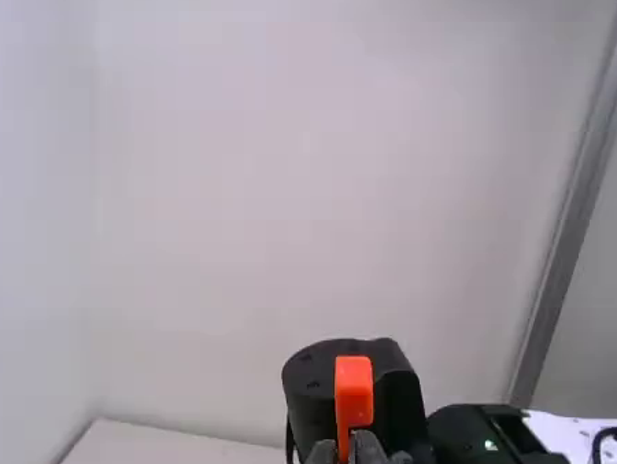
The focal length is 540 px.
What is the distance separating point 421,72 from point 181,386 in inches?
28.07

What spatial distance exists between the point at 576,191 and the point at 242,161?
1.767 feet

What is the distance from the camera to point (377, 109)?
856mm

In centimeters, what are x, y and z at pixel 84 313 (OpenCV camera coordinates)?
(-39.9, 14.7, 97.3)

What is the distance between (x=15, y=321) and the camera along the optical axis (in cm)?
76.6

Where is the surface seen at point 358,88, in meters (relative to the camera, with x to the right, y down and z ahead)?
(0.080, -0.223, 0.850)

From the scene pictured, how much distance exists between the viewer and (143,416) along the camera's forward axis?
3.457 feet

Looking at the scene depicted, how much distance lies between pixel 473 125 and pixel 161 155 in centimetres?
51.0

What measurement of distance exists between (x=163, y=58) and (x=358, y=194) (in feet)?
1.22

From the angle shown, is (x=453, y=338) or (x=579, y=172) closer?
(x=579, y=172)

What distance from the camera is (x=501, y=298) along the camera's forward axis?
3.024ft

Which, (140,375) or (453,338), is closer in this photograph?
(453,338)

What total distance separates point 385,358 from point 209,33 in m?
0.70

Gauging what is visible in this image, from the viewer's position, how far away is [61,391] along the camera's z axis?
920mm

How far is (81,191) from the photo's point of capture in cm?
90.6

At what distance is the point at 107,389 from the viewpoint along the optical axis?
1042 millimetres

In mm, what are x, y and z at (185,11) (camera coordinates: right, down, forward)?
(-184, -332, 845)

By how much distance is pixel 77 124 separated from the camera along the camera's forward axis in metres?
0.86

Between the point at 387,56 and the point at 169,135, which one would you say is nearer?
the point at 387,56

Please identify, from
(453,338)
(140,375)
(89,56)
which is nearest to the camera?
(89,56)

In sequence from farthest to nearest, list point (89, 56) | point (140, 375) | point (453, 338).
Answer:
point (140, 375)
point (453, 338)
point (89, 56)

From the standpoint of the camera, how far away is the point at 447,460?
11.90 inches

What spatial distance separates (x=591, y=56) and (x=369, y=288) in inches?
19.99
